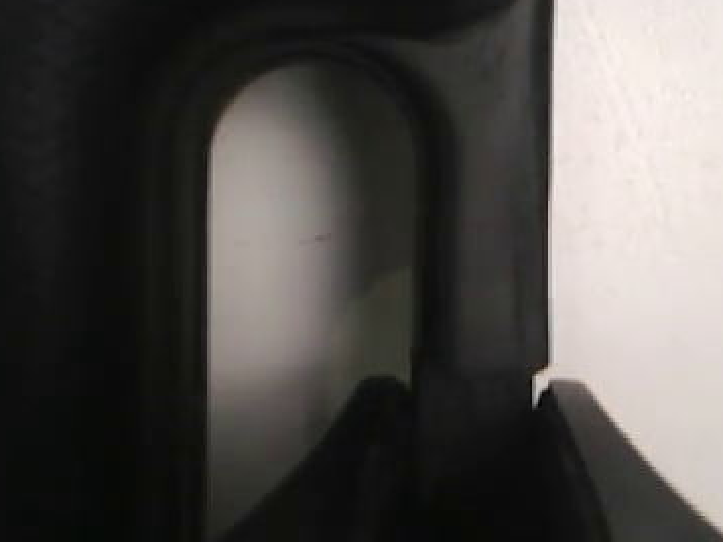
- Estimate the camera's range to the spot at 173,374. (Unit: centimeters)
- 11.1cm.
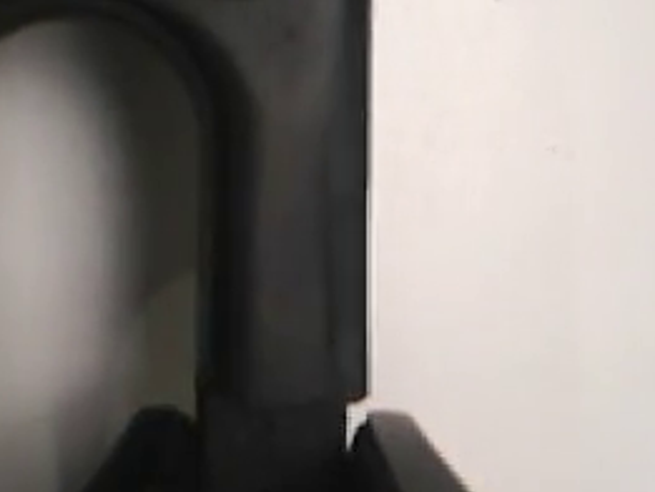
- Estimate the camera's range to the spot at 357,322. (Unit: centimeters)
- 11.1cm.
